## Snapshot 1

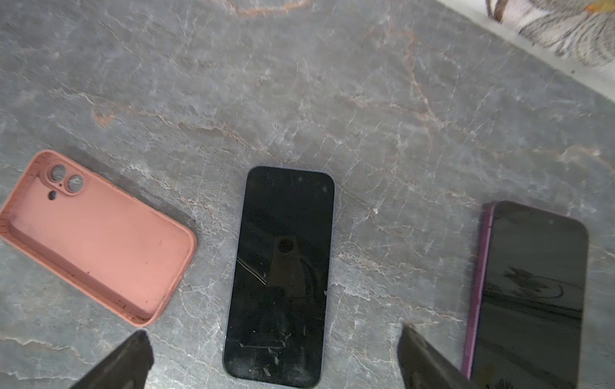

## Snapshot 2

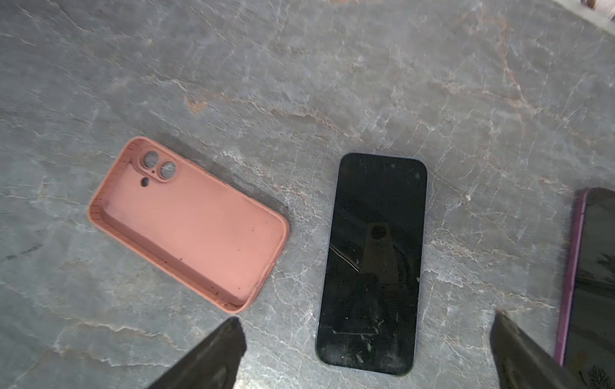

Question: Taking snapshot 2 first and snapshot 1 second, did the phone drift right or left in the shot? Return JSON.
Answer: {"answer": "left"}

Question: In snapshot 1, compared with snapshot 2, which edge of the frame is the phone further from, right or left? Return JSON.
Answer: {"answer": "right"}

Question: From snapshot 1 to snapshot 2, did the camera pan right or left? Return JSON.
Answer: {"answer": "left"}

